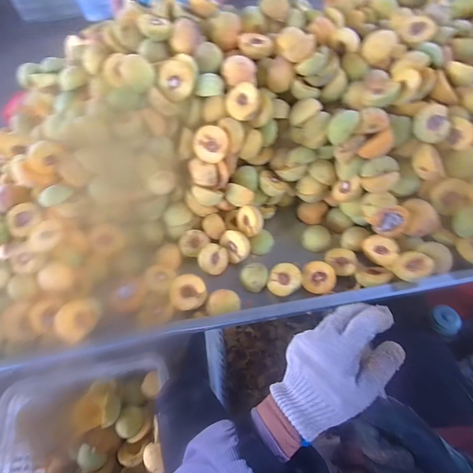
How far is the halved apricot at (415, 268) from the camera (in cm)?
55.4
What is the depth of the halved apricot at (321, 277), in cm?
58.9
